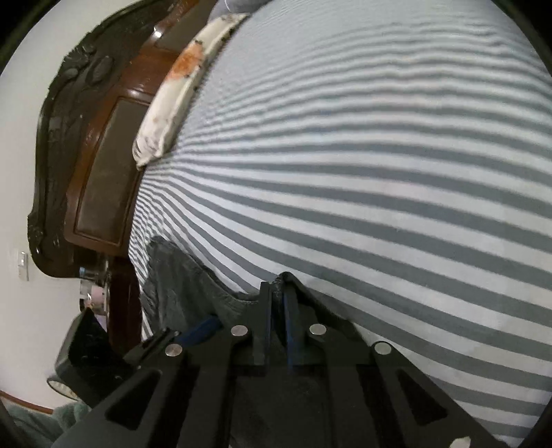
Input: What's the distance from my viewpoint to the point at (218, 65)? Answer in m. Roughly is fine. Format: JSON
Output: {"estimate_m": 0.42}
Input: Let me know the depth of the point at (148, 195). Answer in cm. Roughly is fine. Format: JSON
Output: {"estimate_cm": 56}
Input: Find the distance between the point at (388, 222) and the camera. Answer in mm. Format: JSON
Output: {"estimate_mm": 104}
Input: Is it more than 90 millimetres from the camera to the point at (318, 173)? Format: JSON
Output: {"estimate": true}
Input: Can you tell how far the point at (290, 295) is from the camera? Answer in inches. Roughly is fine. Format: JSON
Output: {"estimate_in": 4}
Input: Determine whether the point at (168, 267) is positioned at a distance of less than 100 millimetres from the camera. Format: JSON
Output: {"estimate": false}
